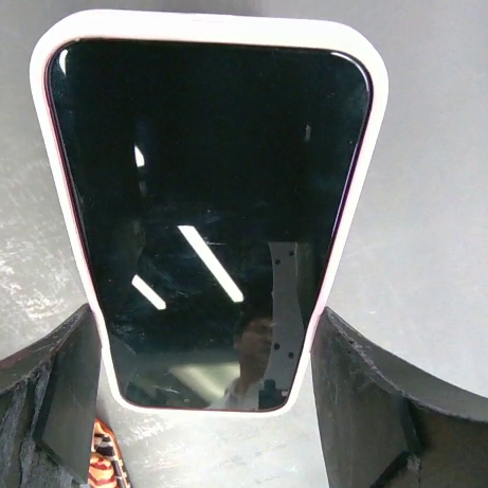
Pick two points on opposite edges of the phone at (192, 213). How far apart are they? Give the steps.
Real size ≈ 7.8 cm
Edges: (61, 207), (349, 222)
Apparent size = sqrt((349 - 61)^2 + (222 - 207)^2) = 288 px
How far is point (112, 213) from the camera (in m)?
0.11
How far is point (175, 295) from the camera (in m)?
0.13
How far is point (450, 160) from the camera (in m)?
0.17
